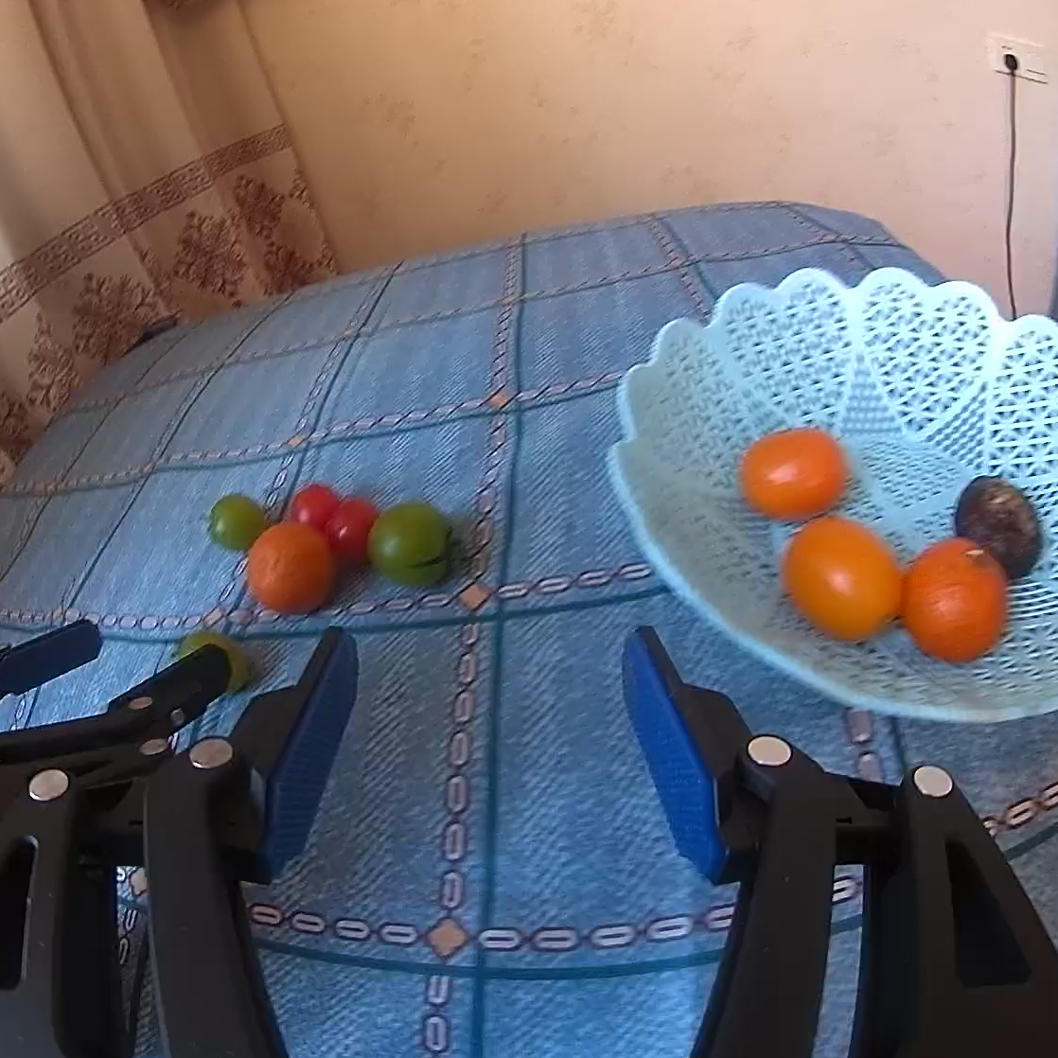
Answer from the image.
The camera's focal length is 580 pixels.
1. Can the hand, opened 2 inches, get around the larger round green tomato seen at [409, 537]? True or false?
true
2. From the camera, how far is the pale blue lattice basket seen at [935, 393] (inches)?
Approximately 7.9 inches.
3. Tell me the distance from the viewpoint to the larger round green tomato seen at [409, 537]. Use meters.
The depth is 0.220 meters.
